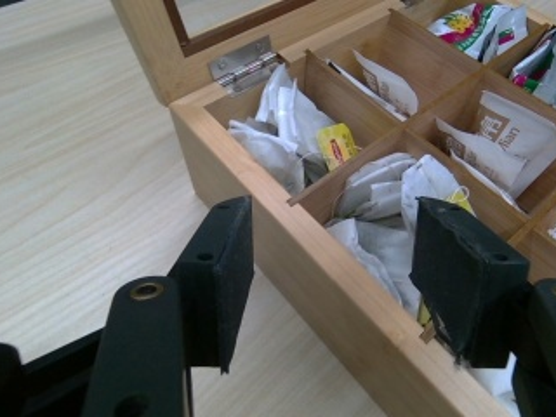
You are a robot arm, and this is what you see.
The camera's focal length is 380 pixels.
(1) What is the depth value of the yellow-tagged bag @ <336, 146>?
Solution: 18.7 cm
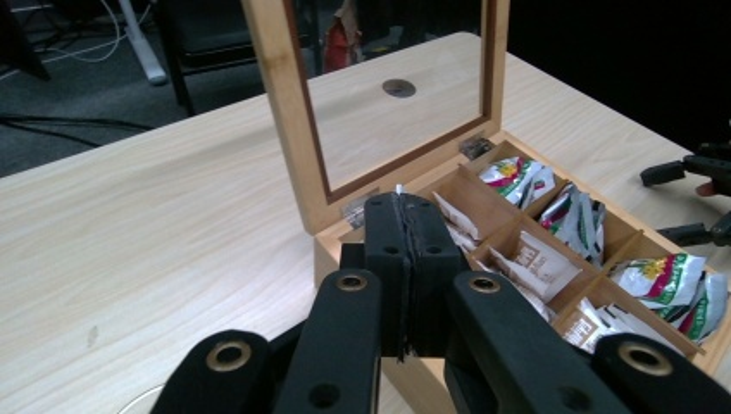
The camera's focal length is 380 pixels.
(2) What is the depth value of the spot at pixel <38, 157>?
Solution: 127.6 cm
